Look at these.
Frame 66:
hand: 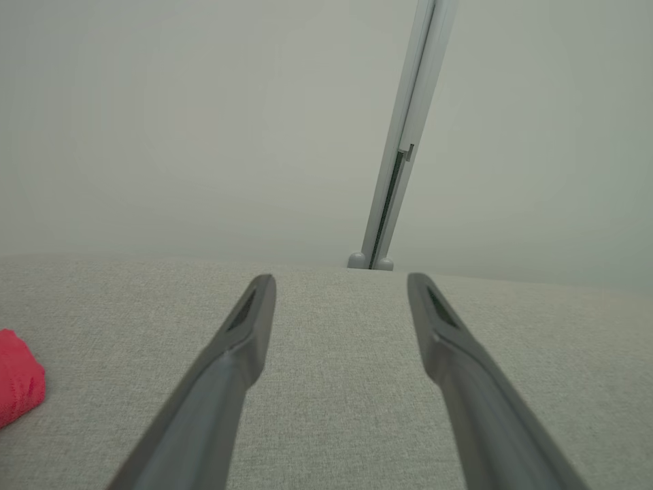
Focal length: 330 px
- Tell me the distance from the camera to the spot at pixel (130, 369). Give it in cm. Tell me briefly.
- 25.6cm.
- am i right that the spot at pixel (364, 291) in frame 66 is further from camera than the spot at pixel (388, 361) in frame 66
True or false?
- true
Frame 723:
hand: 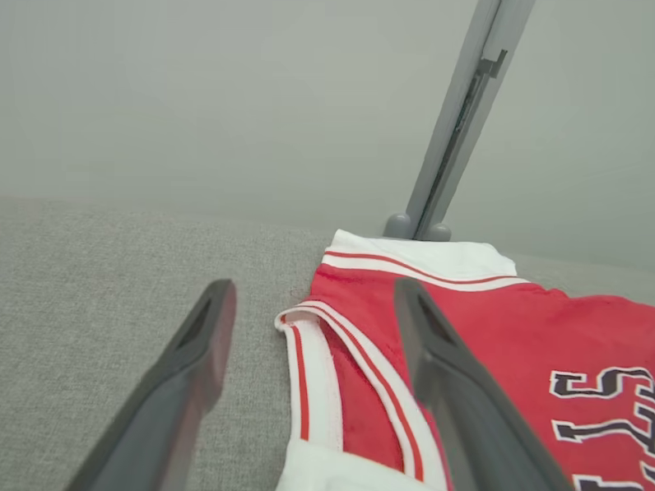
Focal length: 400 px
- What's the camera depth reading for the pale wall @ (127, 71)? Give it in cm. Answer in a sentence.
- It's roughly 55.1cm from the lens.
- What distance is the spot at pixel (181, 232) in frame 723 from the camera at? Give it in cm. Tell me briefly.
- 30.7cm, roughly.
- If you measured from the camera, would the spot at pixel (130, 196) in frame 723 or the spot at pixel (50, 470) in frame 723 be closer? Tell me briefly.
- Going with the spot at pixel (50, 470) in frame 723.
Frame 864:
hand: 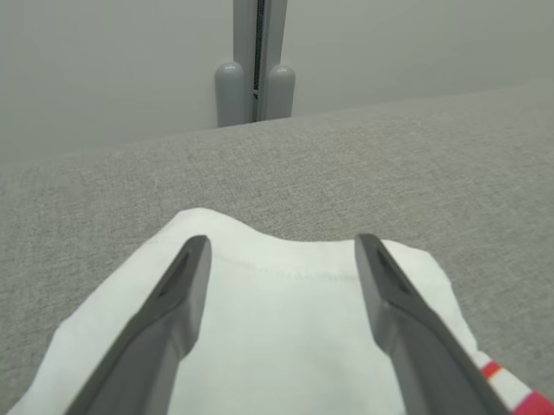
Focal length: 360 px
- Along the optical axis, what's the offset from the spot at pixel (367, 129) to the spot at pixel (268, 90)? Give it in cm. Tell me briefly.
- Around 30.7cm deeper.
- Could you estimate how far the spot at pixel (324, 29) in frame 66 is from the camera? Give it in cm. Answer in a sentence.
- The spot at pixel (324, 29) in frame 66 sits about 59.5cm away.
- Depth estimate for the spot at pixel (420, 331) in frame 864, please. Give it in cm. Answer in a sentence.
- It's roughly 7.0cm from the lens.
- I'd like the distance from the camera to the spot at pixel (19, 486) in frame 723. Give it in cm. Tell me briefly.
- Approximately 13.7cm.
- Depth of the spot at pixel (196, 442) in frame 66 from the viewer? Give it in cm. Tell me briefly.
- 6.1cm, roughly.
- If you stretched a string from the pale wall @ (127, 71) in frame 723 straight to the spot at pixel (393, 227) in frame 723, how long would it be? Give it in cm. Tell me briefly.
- About 46.2cm, straight-line.
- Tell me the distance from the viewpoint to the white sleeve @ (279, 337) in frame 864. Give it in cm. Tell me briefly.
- Somewhere near 12.1cm.
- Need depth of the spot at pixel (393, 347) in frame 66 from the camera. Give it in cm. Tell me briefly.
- 31.5cm.
